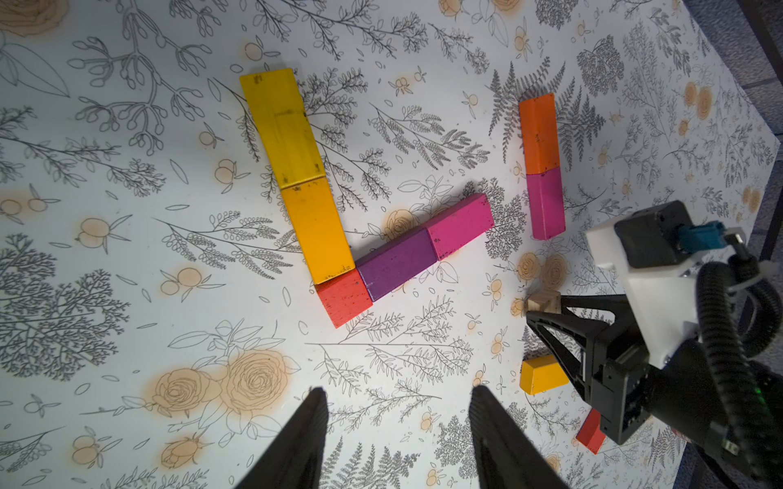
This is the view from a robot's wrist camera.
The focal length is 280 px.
Sideways move to line up with the blocks at pixel (398,267), please. Tell me briefly.
Probably 0.2 cm to the right.
